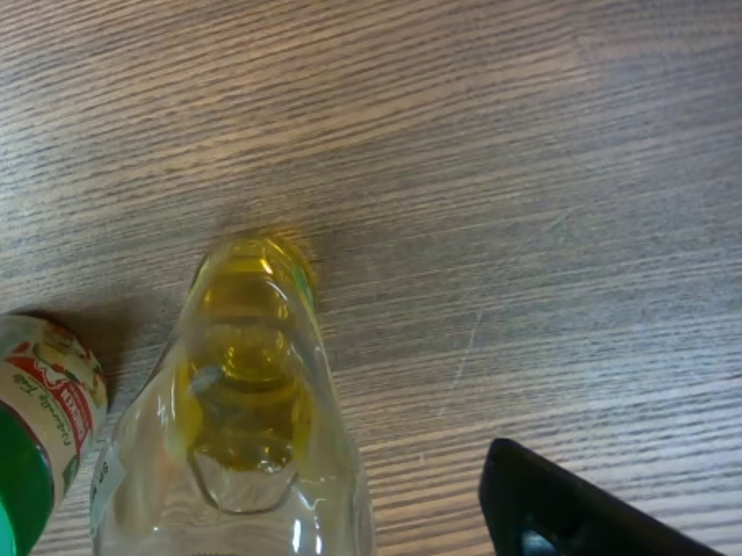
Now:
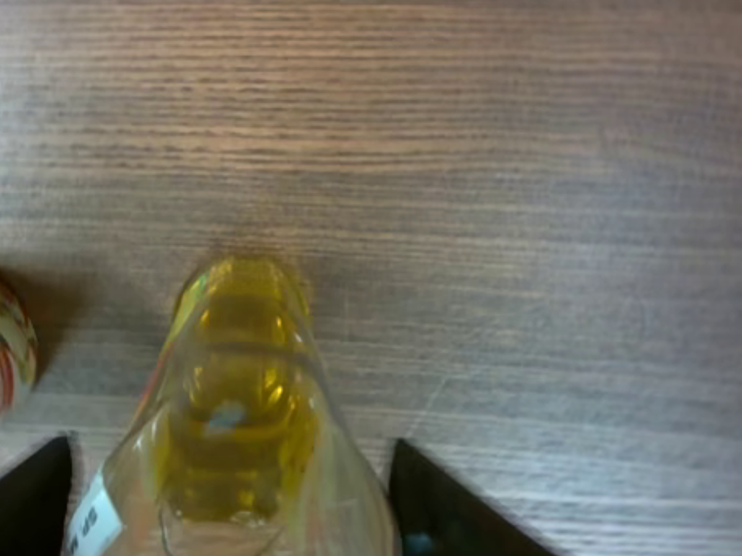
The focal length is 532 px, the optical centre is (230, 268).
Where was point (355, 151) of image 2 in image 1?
[338, 126]
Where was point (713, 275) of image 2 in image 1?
[730, 148]
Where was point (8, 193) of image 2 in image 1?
[43, 247]
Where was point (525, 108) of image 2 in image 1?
[491, 40]
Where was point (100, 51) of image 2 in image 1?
[87, 102]
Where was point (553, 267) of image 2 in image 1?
[560, 183]
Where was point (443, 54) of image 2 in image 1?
[398, 13]
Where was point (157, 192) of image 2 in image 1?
[170, 212]
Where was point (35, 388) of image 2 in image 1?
[110, 409]
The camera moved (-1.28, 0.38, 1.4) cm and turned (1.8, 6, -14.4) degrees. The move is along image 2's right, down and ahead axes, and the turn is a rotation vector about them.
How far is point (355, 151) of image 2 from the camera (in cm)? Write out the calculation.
In image 1: (338, 126)
Lens distortion: small
With the camera's turn undone = (338, 126) rotated by (-1.8, -6, 14.4) degrees = (310, 170)
Shift in x = 310 - 355 = -45 px
Pixels from centre = 310 - 230 = 80 px
Depth = (focal length · move right - pixels from centre · move ahead) / shift = (532 · (-1.28) - 80 · 1.4) / (-45) = (-680.96 - 112) / (-45) = -792.96 / (-45) = 17.6 cm
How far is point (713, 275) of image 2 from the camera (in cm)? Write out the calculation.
In image 1: (730, 148)
Lens distortion: small
With the camera's turn undone = (730, 148) rotated by (-1.8, -6, 14.4) degrees = (644, 285)
Shift in x = 644 - 713 = -69 px
Pixels from centre = 644 - 230 = 414 px
Depth = (focal length · move right - pixels from centre · move ahead) / shift = (532 · (-1.28) - 414 · 1.4) / (-69) = (-680.96 - 579.6) / (-69) = -1260.56 / (-69) = 18.3 cm
